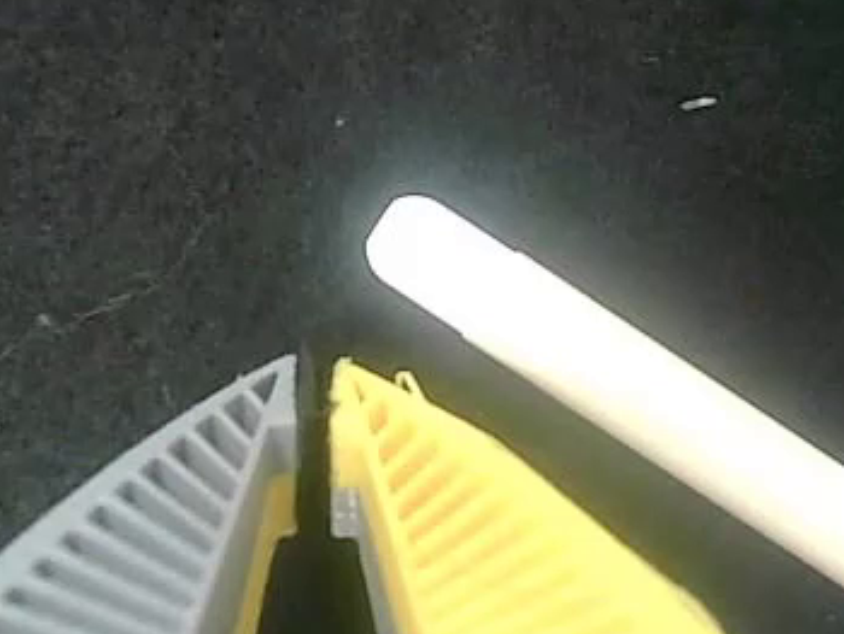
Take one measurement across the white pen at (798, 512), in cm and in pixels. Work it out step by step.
True size ~ 1.2 cm
Endpoints: (778, 543), (834, 458)
Size in pixels = sqrt((834 - 778)**2 + (543 - 458)**2) = 102 px
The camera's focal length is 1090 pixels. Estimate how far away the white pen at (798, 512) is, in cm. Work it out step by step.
Depth = focal length * true size / size in pixels = 1090 * 1.2 / 102 = 12.8 cm
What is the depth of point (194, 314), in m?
0.138
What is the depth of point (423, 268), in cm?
13.4
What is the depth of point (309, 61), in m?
0.141
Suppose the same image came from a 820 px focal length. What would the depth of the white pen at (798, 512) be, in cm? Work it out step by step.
Depth = focal length * true size / size in pixels = 820 * 1.2 / 102 = 9.6 cm
